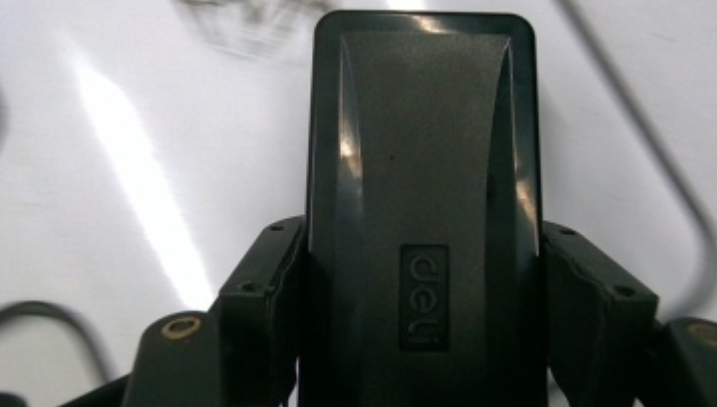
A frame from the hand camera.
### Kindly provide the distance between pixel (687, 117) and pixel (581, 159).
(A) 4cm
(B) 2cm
(A) 4cm

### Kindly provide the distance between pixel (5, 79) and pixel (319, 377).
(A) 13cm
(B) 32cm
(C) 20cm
(A) 13cm

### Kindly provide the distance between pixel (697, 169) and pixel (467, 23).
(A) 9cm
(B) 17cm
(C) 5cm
(A) 9cm

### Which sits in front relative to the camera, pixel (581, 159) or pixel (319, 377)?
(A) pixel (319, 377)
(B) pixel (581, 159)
(A) pixel (319, 377)

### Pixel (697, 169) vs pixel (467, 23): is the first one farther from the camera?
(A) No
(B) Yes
(B) Yes

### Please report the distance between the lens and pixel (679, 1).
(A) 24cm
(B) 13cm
(B) 13cm

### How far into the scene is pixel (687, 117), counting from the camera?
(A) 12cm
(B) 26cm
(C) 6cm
(A) 12cm

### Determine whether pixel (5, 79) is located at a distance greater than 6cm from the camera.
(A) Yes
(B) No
(A) Yes

